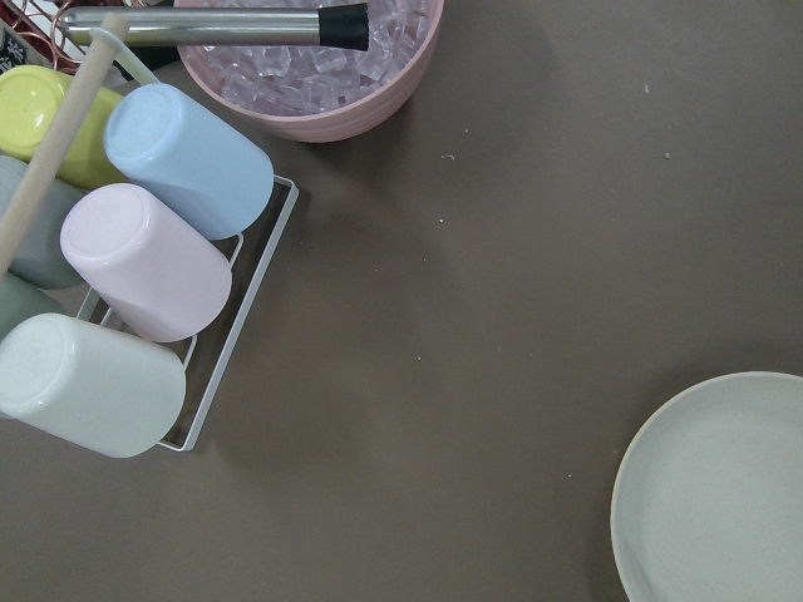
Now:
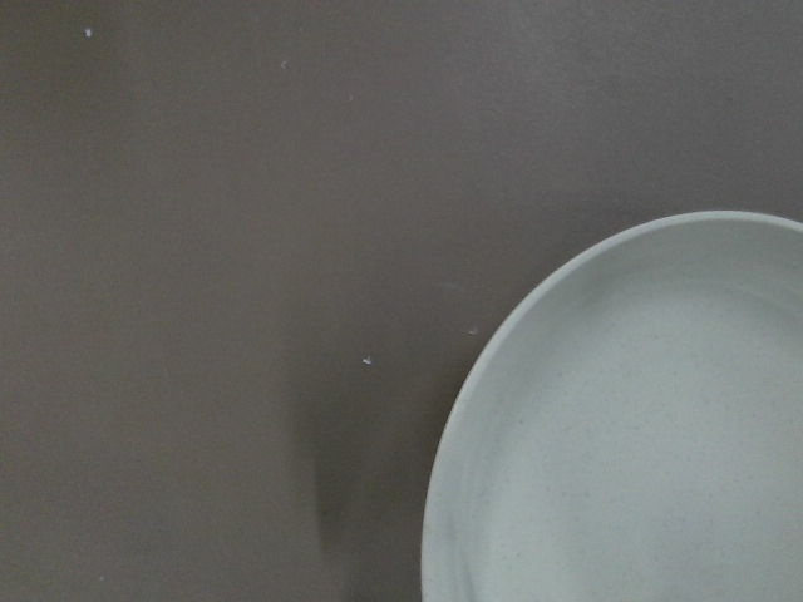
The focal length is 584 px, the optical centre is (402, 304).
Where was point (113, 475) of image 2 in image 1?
[476, 543]
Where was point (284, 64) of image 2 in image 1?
[498, 347]
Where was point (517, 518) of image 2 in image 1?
[660, 536]
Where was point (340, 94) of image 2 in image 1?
[526, 353]
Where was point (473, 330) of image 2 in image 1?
[616, 449]
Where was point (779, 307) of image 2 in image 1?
[777, 405]
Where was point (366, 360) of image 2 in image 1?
[569, 474]
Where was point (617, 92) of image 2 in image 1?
[660, 313]
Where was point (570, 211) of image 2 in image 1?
[650, 380]
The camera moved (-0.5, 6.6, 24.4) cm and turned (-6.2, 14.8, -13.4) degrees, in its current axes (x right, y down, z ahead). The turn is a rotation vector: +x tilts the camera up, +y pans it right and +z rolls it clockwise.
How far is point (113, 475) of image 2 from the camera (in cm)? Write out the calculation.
Match in image 1: (476, 543)
Lens distortion: small
With the camera's turn undone = (476, 543) rotated by (6.2, -14.8, 13.4) degrees = (277, 468)
Disparity in x = 277 - 113 = 164 px
Pixels from centre = 277 - 402 = -125 px
Depth = (focal length × move right - pixels from centre × move ahead) / disparity = (584 × (-0.5) - (-125) × 24.4) / 164 = (-292 - (-3050)) / 164 = 2758 / 164 = 16.8 cm
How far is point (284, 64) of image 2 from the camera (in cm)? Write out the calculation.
Match in image 1: (498, 347)
Lens distortion: small
With the camera's turn undone = (498, 347) rotated by (6.2, -14.8, 13.4) degrees = (342, 287)
Disparity in y = 287 - 64 = 223 px
Pixels from centre = 287 - 304 = -17 px
Depth = (focal length × move down - pixels from centre × move ahead) / disparity = (584 × 6.6 - (-17) × 24.4) / 223 = (3854.4 - (-414.8)) / 223 = 4269.2 / 223 = 19.1 cm
